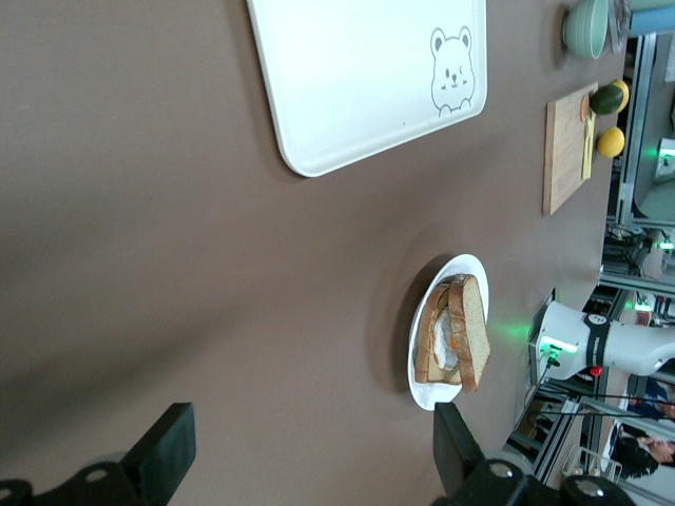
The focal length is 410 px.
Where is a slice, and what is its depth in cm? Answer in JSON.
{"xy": [467, 315], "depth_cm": 52.8}
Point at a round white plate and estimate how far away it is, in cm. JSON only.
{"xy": [427, 394], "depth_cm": 55.2}
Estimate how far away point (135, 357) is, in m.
0.28
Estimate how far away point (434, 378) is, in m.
0.54
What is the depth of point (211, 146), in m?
0.29
